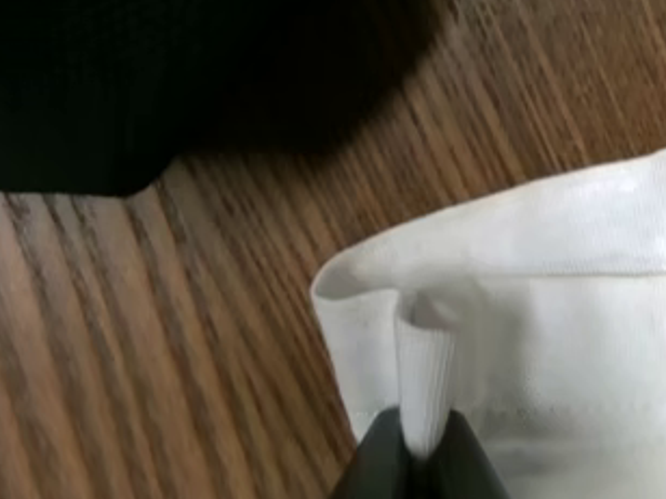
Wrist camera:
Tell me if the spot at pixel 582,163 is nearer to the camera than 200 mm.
yes
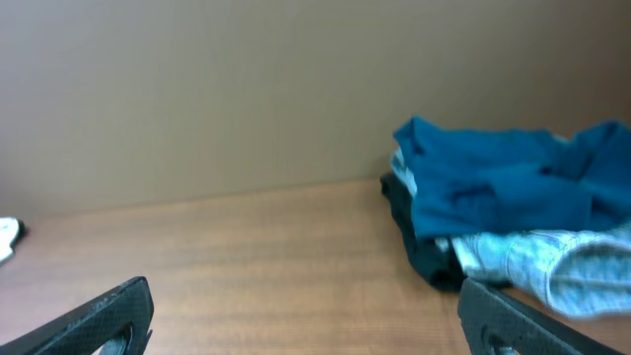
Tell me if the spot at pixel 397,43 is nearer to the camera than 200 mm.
no
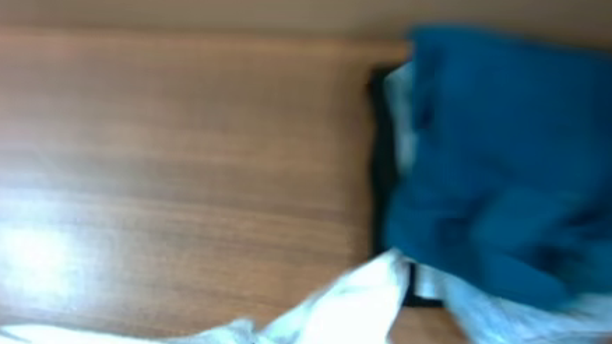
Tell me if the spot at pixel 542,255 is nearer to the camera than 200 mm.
no
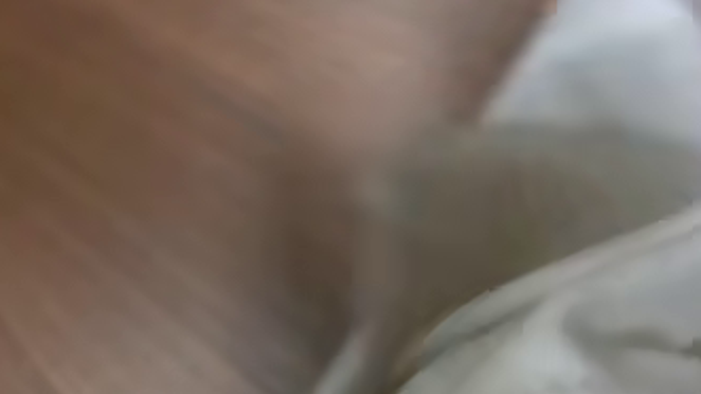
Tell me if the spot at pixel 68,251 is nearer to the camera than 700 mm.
yes
